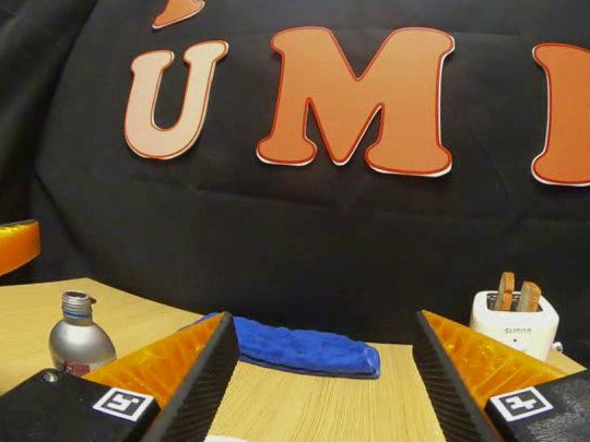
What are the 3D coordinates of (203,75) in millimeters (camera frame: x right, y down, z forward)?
(-217, -368, 717)

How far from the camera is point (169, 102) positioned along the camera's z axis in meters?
0.750

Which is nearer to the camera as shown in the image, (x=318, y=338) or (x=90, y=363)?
(x=90, y=363)

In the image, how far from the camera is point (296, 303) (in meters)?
0.682

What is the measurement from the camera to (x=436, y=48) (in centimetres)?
52.6

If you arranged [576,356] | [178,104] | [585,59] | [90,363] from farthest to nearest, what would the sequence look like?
[178,104] > [576,356] > [585,59] > [90,363]

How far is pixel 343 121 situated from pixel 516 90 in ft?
1.069

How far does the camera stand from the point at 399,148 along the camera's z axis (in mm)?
574

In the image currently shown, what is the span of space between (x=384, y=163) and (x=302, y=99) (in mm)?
214

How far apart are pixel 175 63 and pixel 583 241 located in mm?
996

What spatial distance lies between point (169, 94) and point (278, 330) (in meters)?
0.645

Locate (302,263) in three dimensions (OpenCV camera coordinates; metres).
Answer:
(0.013, 0.094, 0.667)

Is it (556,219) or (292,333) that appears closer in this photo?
(556,219)

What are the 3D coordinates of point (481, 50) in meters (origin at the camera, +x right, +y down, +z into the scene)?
(0.336, -0.338, 0.492)

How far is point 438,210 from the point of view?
565 millimetres

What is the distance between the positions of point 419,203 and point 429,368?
496 millimetres

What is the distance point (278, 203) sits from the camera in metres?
0.668

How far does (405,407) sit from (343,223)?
0.379 m

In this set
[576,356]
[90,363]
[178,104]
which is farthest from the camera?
[178,104]

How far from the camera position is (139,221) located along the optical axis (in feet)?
2.522

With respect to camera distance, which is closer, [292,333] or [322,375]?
[322,375]

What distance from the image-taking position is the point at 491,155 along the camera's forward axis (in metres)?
0.511

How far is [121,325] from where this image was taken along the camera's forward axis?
0.617 meters
